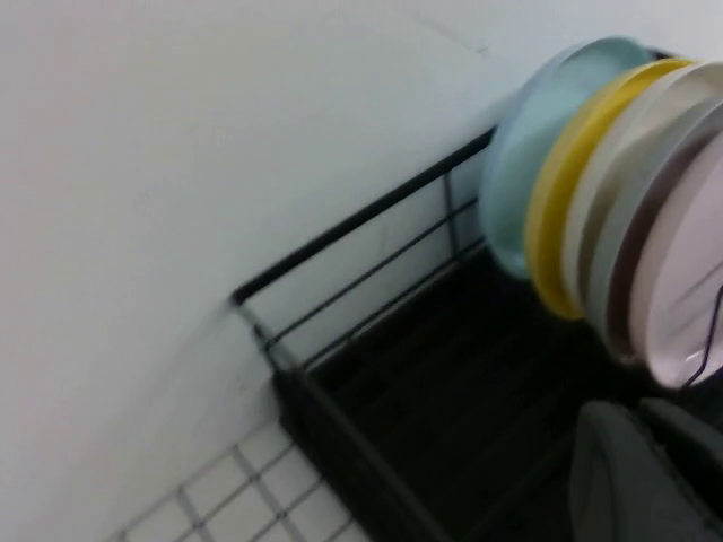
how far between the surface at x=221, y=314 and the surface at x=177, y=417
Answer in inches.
3.1 inches
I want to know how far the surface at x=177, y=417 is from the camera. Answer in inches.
18.4 inches
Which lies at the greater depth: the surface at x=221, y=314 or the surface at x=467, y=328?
the surface at x=467, y=328
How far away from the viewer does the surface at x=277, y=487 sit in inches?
20.4 inches
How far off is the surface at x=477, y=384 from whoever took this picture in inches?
21.0 inches
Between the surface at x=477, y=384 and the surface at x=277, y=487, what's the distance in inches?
6.7 inches
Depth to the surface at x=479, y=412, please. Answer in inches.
20.3 inches
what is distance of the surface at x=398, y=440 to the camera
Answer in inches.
20.1 inches
